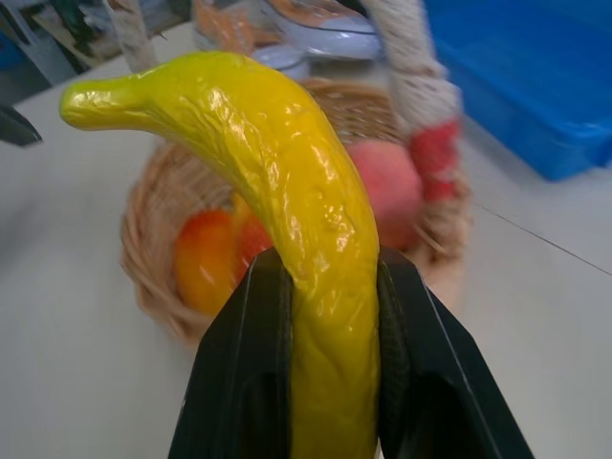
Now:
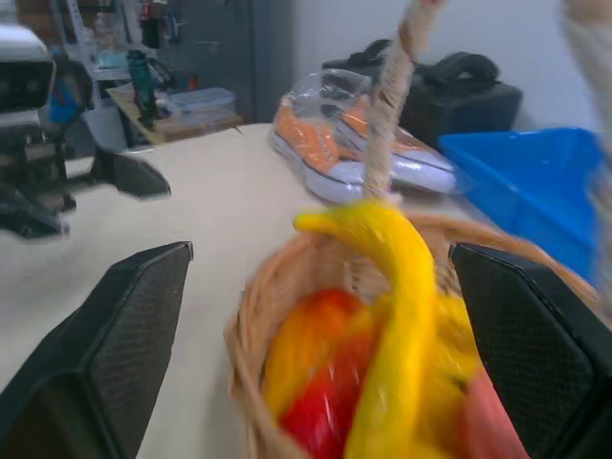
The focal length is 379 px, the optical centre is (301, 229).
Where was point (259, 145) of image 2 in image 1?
[185, 49]
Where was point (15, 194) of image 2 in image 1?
out of view
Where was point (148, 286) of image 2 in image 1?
on the gripper
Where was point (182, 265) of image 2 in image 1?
on the gripper
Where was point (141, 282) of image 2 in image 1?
on the gripper
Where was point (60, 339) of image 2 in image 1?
on the gripper
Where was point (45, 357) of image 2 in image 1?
on the gripper
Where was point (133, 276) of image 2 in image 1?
on the gripper
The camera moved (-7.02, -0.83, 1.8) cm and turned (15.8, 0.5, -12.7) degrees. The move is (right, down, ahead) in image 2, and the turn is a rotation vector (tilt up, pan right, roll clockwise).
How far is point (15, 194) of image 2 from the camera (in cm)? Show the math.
Same point in image 1: out of view, so can't triangulate
Depth by eye ≈ 21.1 cm
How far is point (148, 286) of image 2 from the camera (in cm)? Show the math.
Same point in image 1: it moves with the camera, so can't triangulate
Depth by eye ≈ 7.4 cm
